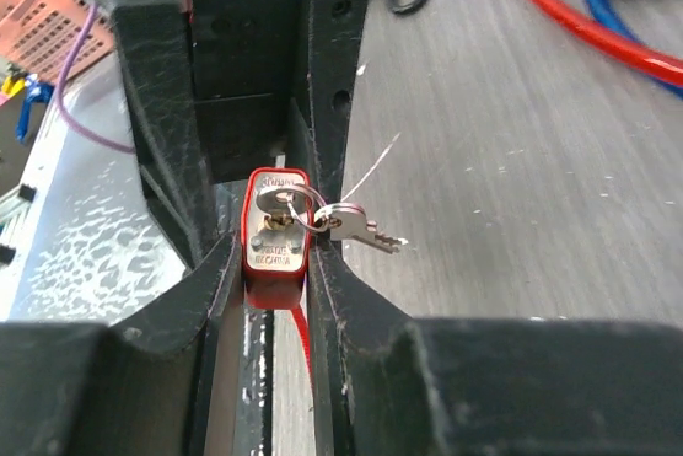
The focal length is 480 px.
### How long do you think the lock at (274, 242) is? No need to be exact.
4 cm.

### How broad is the lock at (274, 242)? No need to be exact.
2 cm.

### The silver key at (348, 220) is how far from the camera? No need to be exact.
13 cm.

### Which has the larger depth value, the lock at (274, 242) or the thick red hose at (656, 64)?
The thick red hose.

